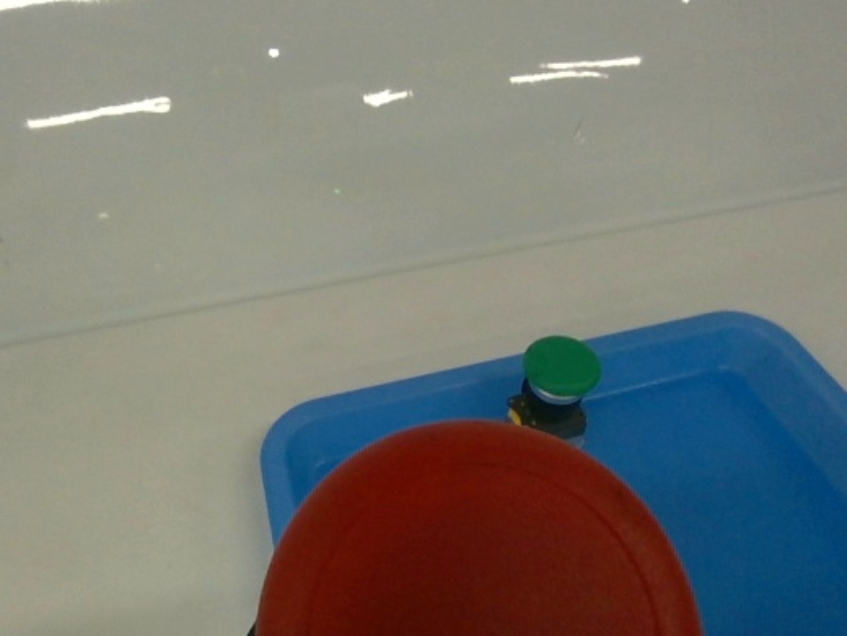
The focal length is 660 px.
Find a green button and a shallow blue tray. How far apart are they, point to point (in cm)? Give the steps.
Green button: at (561, 364), depth: about 32.2 cm
Shallow blue tray: at (759, 467), depth: about 37.4 cm
Gap across the image: about 14.0 cm
Depth gap = 37.4 - 32.2 = 5.2 cm
Straight-line distance = sqrt(gap across the image^2 + depth gap^2) = sqrt(14.0^2 + 5.2^2) = 14.9 cm
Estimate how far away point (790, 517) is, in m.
0.352
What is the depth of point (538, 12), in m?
0.453
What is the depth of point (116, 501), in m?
0.369
